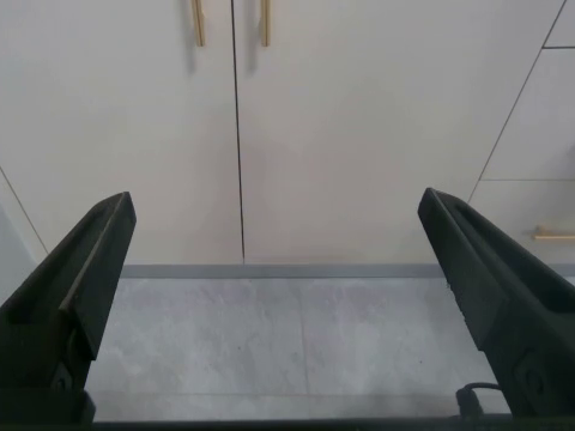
Roughly how far is the spot at column 312, row 280 from the spot at column 183, row 308 in the actual scene (cm)? Round it. Answer in a sentence. It's about 30 cm.
How long would a straight line from the spot at column 368, row 89 to the spot at column 217, row 168 be (cm)? Round it. Tell me briefly. approx 25 cm
From the spot at column 285, row 35, how far is the spot at column 4, row 274 (cm)? Round it. Answer in a sentence. I get 60 cm.
From where this photo was taken, how far away is the spot at column 368, row 89 (cm)? Round it. Tell me briefly. Maybe 55 cm.
What is the depth value of the spot at column 183, row 308 (cm)? Round it. Tell me briefly. Approximately 84 cm.
Estimate the extra distance from the camera to the spot at column 312, row 280 compared with the spot at column 4, row 274. Report lengths in cm. Round it. Answer in a sentence. My estimate is 28 cm.
